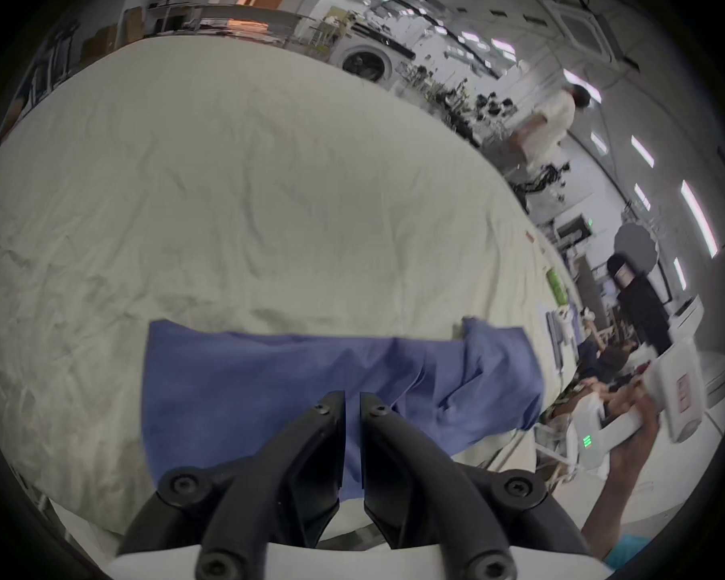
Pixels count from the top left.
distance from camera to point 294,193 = 8.7 inches
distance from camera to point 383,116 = 18.6 inches
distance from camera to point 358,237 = 9.7 inches
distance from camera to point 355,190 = 10.8 inches
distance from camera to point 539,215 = 149.9 inches
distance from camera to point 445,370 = 8.0 inches
